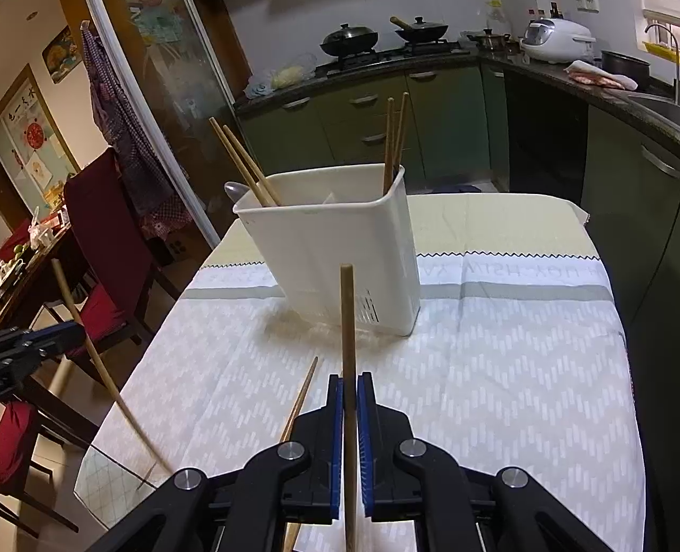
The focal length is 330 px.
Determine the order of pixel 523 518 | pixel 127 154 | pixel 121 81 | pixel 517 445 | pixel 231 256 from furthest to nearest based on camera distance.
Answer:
pixel 127 154 → pixel 121 81 → pixel 231 256 → pixel 517 445 → pixel 523 518

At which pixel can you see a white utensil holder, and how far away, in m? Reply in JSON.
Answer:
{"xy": [337, 254], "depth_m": 0.265}

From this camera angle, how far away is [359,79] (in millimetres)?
1432

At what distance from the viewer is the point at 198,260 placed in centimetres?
154.9

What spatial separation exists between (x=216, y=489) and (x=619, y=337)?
1.157 ft

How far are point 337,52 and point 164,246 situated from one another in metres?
1.674

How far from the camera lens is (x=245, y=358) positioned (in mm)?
359

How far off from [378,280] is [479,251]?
181 millimetres

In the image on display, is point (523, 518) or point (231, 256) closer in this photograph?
point (523, 518)

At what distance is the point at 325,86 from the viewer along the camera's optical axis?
4.800 feet

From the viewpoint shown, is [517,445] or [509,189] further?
[509,189]

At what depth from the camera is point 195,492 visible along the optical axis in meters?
0.057

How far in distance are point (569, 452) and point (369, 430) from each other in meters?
0.222

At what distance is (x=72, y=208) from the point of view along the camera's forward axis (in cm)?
78.1

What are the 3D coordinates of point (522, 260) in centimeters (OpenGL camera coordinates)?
(21.6, 2.3, -34.9)

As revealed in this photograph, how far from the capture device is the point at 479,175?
179.3cm

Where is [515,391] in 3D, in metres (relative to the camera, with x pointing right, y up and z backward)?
(0.152, -0.097, -0.242)

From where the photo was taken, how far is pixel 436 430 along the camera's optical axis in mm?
241
